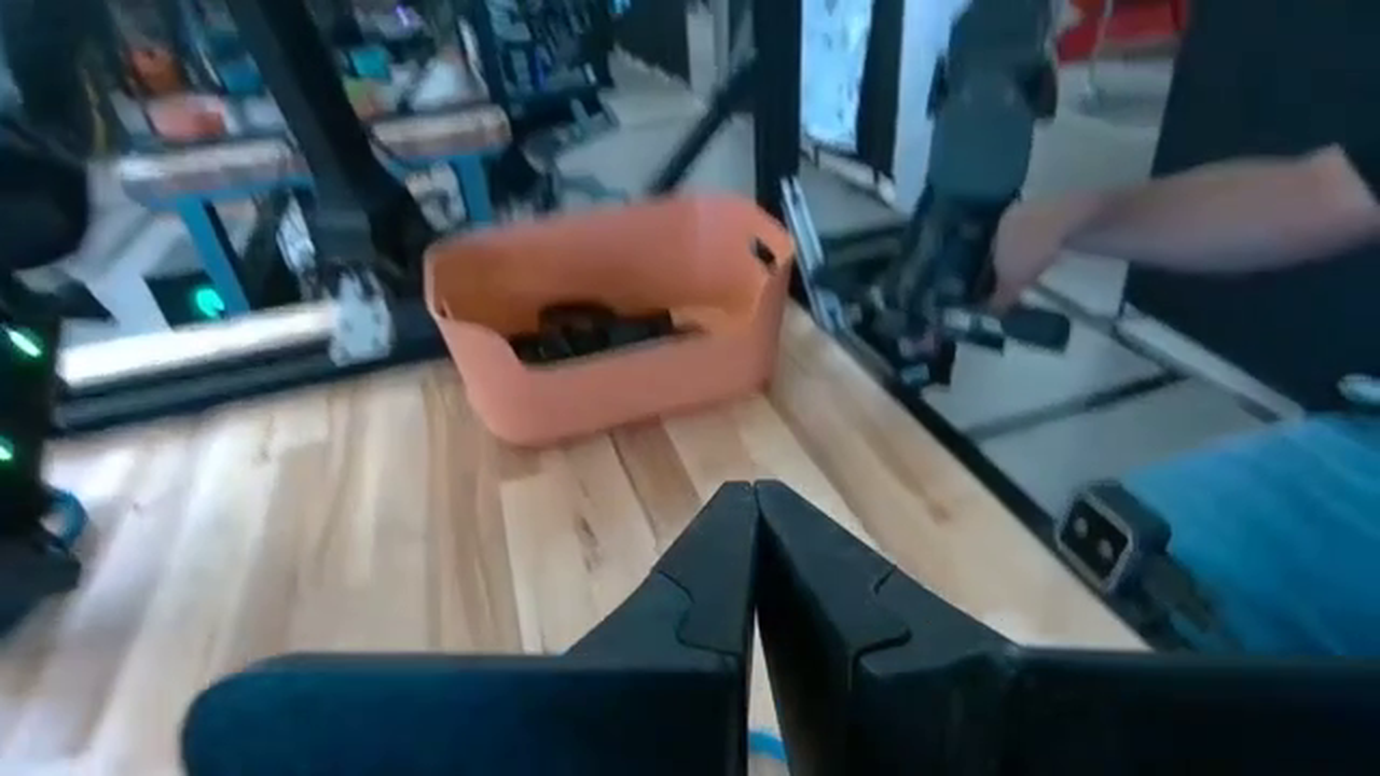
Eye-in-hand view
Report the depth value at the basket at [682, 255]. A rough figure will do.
66 cm.
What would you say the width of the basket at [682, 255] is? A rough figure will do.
25 cm.
